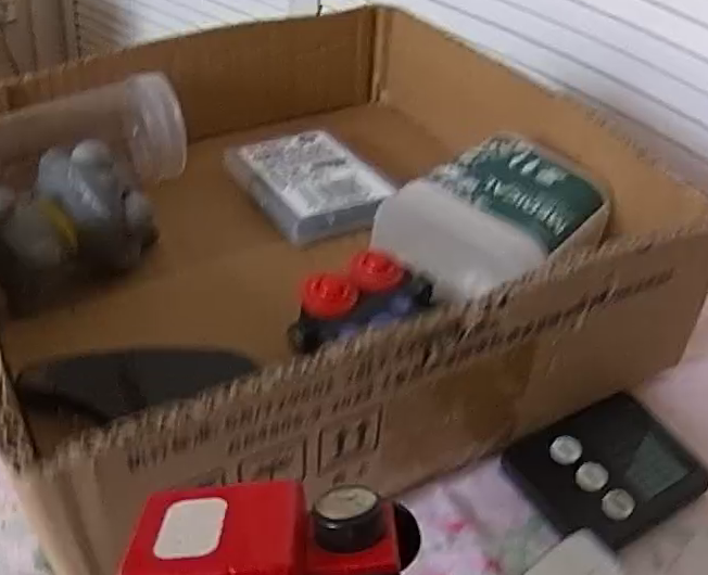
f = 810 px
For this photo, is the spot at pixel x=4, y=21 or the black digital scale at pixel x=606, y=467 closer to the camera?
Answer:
black digital scale at pixel x=606, y=467
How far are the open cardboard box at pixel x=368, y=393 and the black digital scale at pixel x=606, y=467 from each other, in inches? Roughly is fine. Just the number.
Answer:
4
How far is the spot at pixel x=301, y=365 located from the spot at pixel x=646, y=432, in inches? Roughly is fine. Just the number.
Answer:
6
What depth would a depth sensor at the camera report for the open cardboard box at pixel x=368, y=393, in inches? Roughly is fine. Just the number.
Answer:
8
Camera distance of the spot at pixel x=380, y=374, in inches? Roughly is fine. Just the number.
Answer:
8
